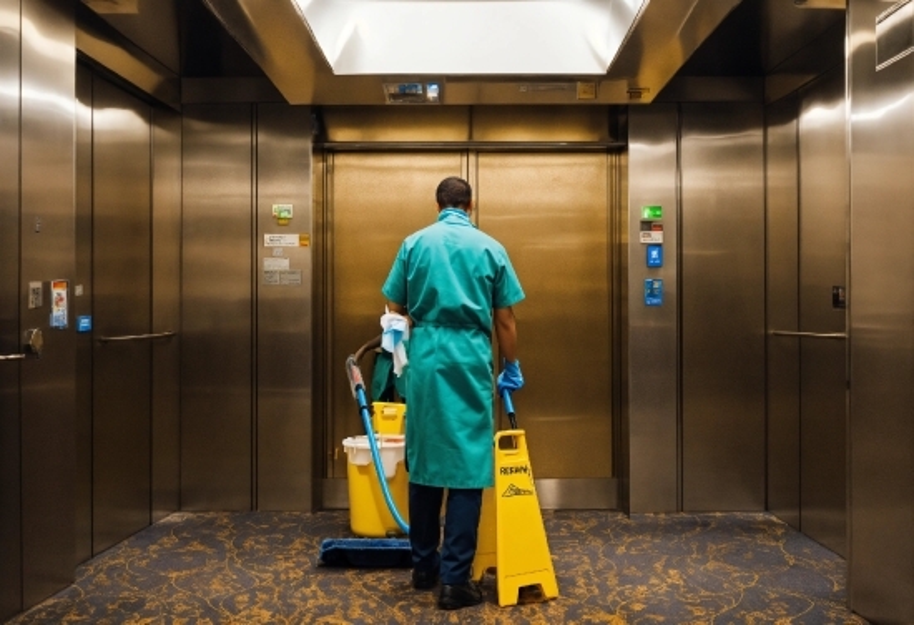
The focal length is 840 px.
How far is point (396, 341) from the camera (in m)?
3.44
